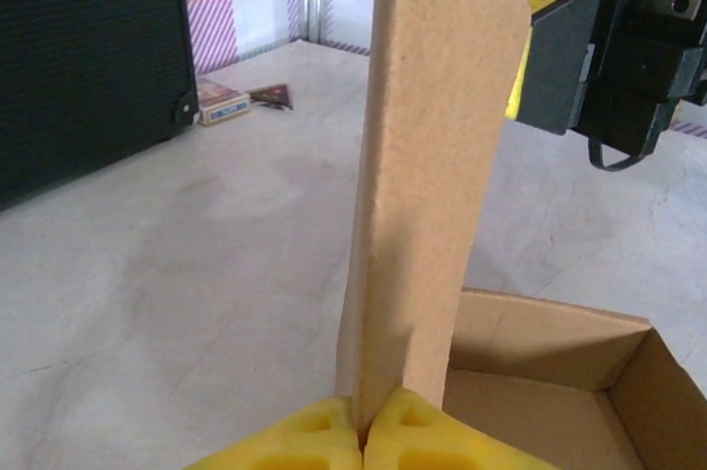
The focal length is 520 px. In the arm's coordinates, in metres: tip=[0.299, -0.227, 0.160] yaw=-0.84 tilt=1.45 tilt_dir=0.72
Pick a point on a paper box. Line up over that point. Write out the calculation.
Paper box: at (578, 385)
Going straight down, the gripper lands at: (361, 428)
Gap right in the image ≈ 0.125 m
Gap up in the image ≈ 0.127 m
Image right, in the arm's axes = (cos(yaw), sin(yaw)) = (cos(-0.84), sin(-0.84)) = (0.667, -0.745)
Image up, in the arm's axes = (-sin(yaw), cos(yaw)) = (0.745, 0.667)
Move = gap right × image right + gap up × image up = 0.125 × (0.667, -0.745) + 0.127 × (0.745, 0.667) = (0.178, -0.008) m
New position = tip + move = (0.299, -0.227) + (0.178, -0.008) = (0.477, -0.235) m
Distance to move = √(0.178² + (-0.008)²) = 0.178 m
Lined up to begin with (within 0.02 m)? 0.178 ≥ 0.02, so no
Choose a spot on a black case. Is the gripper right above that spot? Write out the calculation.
Black case: at (69, 63)
Going straight down, the gripper lands at: (361, 428)
Gap right in the image ≈ -0.208 m
Gap up in the image ≈ 0.321 m
Image right, in the arm's axes = (cos(yaw), sin(yaw)) = (cos(-0.84), sin(-0.84)) = (0.667, -0.745)
Image up, in the arm's axes = (-sin(yaw), cos(yaw)) = (0.745, 0.667)
Move = gap right × image right + gap up × image up = -0.208 × (0.667, -0.745) + 0.321 × (0.745, 0.667) = (0.100, 0.369) m
New position = tip + move = (0.299, -0.227) + (0.100, 0.369) = (0.399, 0.142) m
Distance to move = √(0.100² + 0.369²) = 0.382 m
Lined up (within 0.02 m)? 0.382 ≥ 0.02, so no
